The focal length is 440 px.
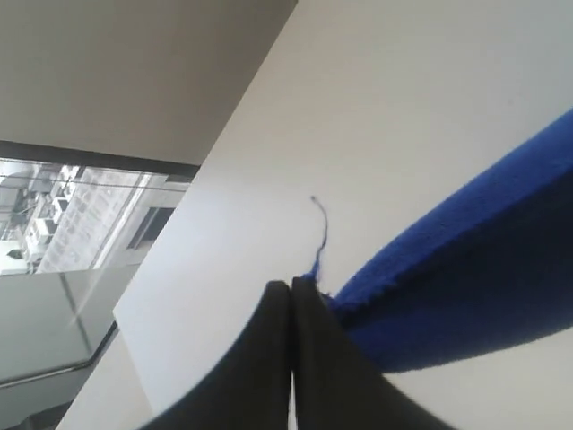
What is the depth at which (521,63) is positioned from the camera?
43.9cm

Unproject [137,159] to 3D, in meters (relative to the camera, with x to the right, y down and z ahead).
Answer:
(-0.395, -0.148, 1.169)

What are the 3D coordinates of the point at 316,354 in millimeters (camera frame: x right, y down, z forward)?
(5, 25, 82)

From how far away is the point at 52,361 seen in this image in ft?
9.20

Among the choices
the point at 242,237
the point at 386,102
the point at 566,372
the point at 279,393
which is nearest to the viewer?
the point at 279,393

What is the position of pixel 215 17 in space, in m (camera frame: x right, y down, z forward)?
(-0.150, -0.417, 0.921)

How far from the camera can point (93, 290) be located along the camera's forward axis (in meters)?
2.63

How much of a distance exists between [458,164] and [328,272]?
0.683ft

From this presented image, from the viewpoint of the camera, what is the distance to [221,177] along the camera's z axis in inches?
28.72

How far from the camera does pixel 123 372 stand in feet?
2.92

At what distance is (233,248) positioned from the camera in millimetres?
698

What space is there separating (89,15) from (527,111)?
29.54 inches

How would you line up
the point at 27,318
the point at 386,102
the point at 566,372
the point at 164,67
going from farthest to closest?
the point at 27,318 → the point at 164,67 → the point at 386,102 → the point at 566,372

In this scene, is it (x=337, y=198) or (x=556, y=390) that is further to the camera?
(x=337, y=198)

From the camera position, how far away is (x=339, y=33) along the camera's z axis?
588 millimetres

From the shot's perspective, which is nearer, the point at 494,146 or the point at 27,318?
the point at 494,146

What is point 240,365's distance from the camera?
0.257 ft

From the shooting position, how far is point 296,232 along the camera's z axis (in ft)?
2.02

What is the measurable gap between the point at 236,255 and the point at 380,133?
29.7cm

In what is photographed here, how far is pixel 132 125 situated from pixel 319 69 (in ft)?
2.03

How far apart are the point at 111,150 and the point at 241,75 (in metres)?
0.37

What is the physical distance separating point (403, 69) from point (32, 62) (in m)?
0.69

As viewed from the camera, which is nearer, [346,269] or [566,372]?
[566,372]
